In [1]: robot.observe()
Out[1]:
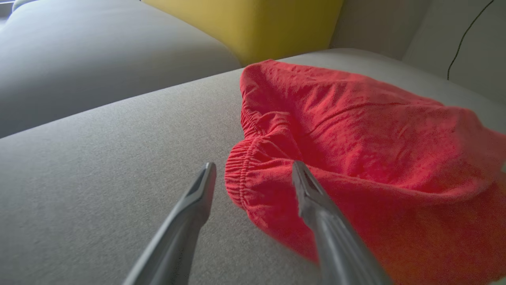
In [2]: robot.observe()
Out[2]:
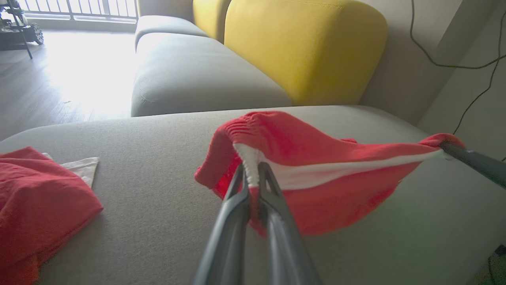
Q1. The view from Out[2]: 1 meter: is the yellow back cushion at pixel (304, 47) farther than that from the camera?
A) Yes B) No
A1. B)

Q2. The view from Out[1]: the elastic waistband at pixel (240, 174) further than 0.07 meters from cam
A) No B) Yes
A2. B)

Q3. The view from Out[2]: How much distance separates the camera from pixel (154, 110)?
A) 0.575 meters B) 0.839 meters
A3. A)

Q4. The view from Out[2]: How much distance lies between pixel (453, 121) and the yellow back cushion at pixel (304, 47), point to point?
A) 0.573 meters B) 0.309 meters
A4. A)

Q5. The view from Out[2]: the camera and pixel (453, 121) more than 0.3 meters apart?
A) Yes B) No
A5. A)

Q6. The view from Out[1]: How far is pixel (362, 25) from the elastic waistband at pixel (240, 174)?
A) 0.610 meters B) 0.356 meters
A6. A)

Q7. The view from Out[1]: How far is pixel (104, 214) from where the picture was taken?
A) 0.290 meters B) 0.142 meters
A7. B)

